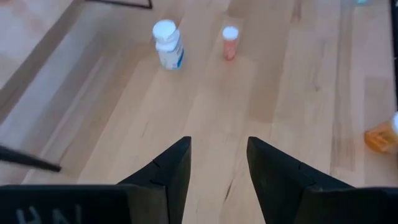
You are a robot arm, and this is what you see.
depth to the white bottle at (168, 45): 34.5 centimeters
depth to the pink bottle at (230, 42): 35.5 centimeters
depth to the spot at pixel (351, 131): 32.0 centimeters
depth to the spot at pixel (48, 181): 33.4 centimeters
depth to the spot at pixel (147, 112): 37.0 centimeters
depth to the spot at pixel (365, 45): 38.6 centimeters
